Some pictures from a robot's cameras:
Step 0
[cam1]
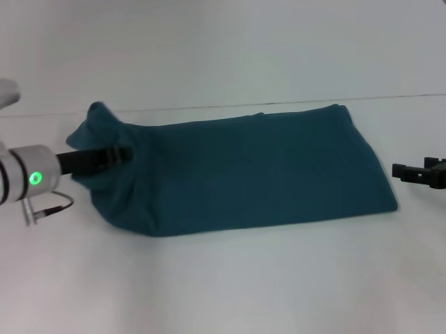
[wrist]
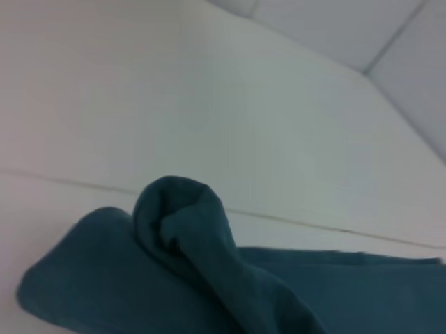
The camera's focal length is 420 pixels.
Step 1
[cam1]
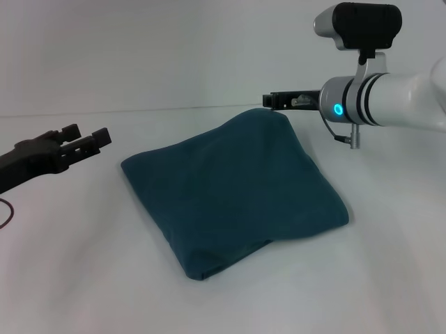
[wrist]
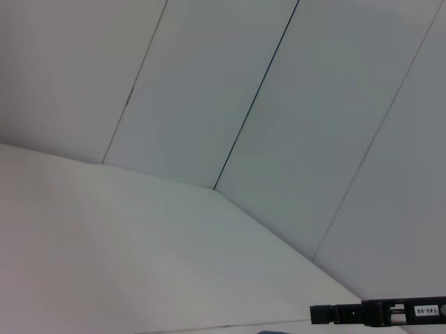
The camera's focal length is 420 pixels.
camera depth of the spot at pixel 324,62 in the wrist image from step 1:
112.1 centimetres.
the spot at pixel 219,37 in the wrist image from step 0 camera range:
75.0 centimetres.
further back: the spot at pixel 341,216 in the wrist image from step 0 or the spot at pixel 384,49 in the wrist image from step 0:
The spot at pixel 384,49 in the wrist image from step 0.
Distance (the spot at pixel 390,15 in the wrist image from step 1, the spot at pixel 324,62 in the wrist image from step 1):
18.3 centimetres.
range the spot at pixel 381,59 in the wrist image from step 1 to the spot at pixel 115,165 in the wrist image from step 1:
69.5 centimetres.
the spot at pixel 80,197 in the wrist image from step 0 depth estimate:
31.4 centimetres.
